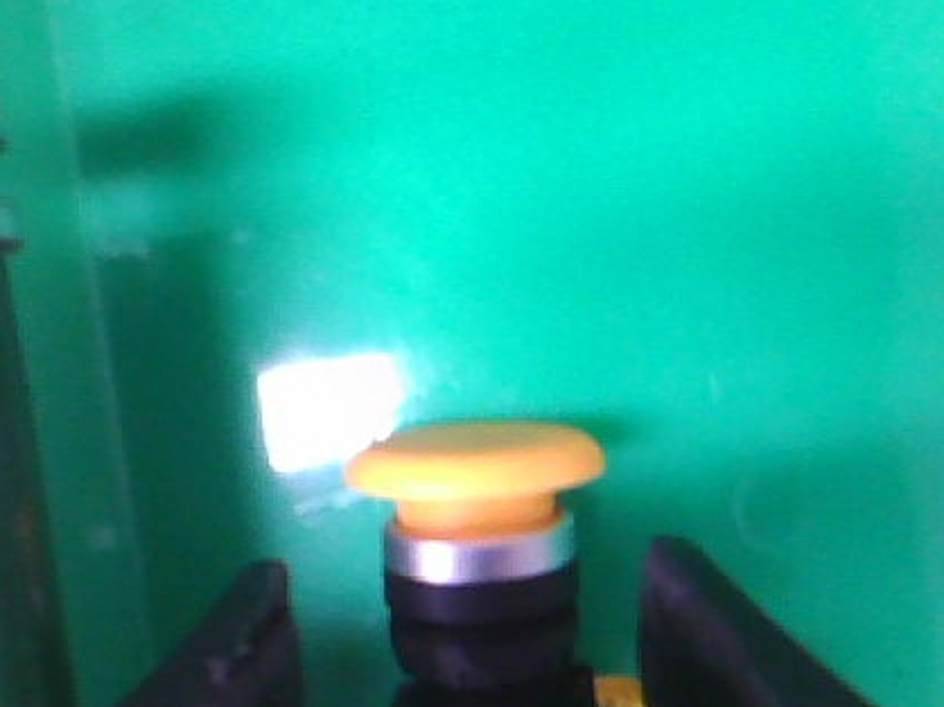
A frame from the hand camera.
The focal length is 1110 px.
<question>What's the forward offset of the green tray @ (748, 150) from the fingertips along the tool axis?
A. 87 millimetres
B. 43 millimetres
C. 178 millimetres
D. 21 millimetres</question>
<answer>A</answer>
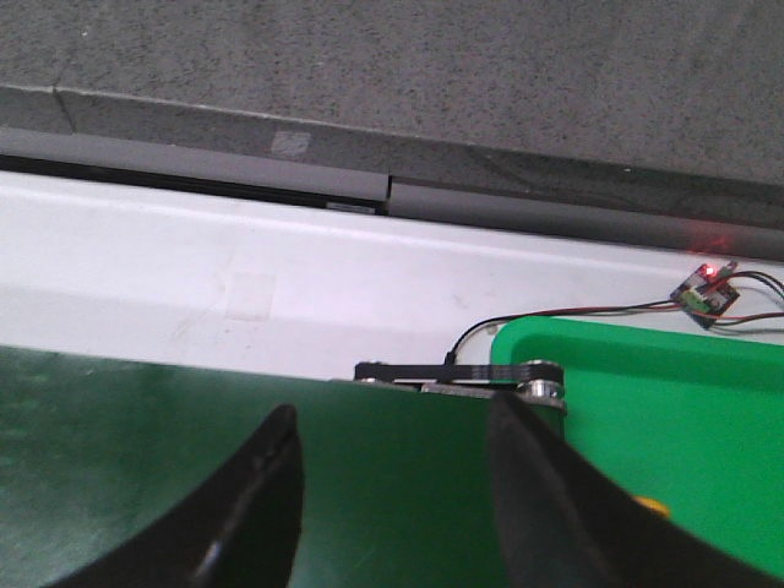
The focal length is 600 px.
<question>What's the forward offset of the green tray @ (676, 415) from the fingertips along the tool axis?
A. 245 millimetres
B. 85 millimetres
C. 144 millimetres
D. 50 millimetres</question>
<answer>A</answer>
